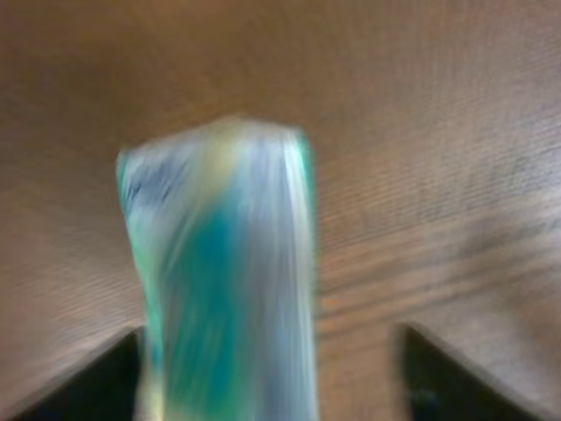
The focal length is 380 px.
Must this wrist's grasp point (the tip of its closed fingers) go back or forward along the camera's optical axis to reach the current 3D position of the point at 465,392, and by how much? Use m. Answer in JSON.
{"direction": "back", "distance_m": 0.031}

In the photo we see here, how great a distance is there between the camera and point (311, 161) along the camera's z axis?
149 millimetres

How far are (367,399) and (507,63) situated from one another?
0.159 m

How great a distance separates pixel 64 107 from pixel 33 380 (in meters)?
0.133

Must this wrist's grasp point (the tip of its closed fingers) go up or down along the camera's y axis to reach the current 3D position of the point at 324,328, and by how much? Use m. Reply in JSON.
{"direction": "down", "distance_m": 0.019}

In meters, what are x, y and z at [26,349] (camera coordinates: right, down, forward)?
(-0.119, 0.065, 0.174)

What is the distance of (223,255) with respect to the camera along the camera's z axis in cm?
16.4

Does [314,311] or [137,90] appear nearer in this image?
[137,90]

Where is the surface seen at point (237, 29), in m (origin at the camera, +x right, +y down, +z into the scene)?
(-0.015, -0.064, 0.134)

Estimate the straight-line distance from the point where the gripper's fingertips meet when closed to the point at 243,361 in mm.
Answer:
92

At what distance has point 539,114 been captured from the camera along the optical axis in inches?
5.68

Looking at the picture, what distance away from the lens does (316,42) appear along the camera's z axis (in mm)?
135

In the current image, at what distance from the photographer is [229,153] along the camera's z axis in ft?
0.473

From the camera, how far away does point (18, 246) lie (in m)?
0.158

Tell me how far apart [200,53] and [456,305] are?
0.150 meters

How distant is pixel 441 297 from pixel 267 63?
0.123 metres

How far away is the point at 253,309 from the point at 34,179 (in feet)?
0.348

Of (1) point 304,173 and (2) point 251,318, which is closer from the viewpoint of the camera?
(1) point 304,173

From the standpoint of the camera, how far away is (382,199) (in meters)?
0.154

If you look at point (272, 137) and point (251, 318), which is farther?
point (251, 318)

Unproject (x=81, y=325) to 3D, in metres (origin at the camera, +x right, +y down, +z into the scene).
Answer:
(-0.091, 0.052, 0.171)

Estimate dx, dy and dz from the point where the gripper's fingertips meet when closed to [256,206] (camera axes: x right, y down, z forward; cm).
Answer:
(-0.8, -3.6, 6.1)

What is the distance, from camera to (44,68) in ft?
0.448

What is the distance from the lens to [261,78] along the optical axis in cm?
13.9

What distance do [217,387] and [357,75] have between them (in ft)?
0.490
